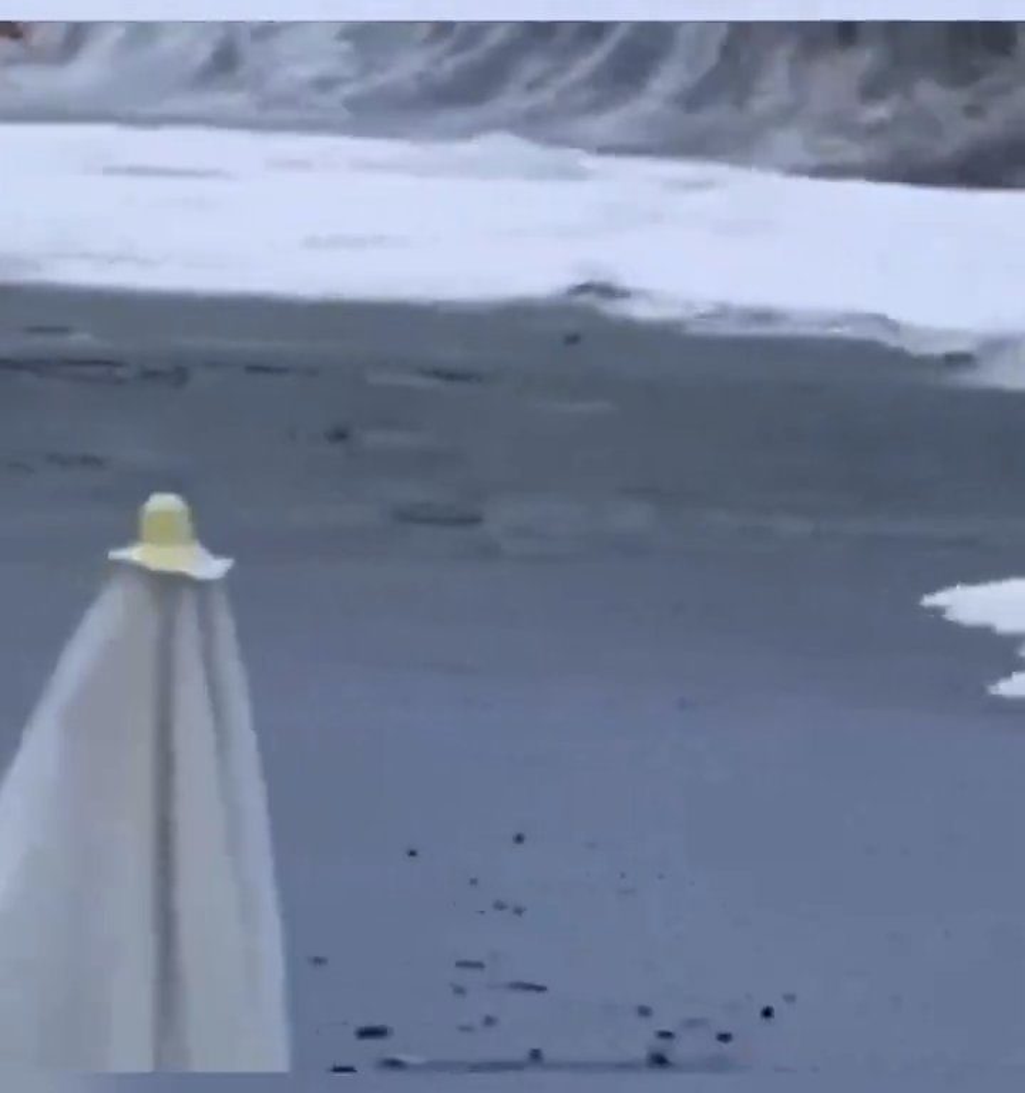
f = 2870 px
From the camera, how far is the yellow finial near (171, 542), in m? Format: JSON Answer: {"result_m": 2.55}
Depth to point (446, 555), please. Measure in m. Format: JSON Answer: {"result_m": 2.65}
So how far away from us is point (228, 137) in this picture, in m? Format: JSON Answer: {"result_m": 2.65}
Need depth of point (930, 188) from the camera. Measure in m. Format: JSON Answer: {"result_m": 2.67}
Is point (853, 305) more distant from the camera than 1.6 metres? Format: JSON Answer: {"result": true}
